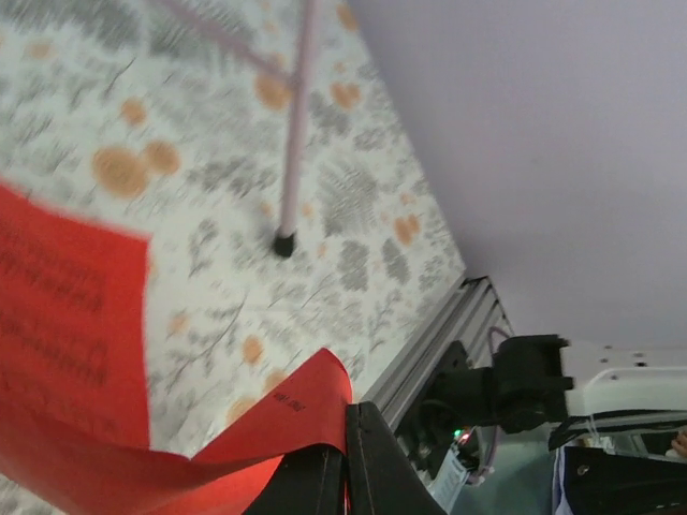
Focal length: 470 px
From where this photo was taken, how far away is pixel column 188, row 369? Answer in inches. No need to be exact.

About 12 in.

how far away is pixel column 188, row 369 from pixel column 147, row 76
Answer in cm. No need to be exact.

About 23 cm.

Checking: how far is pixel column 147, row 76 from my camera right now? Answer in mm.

About 366 mm.

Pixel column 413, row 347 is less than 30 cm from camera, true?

No.

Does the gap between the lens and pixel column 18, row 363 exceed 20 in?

No.

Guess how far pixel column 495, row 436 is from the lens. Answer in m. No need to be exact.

About 0.63 m.

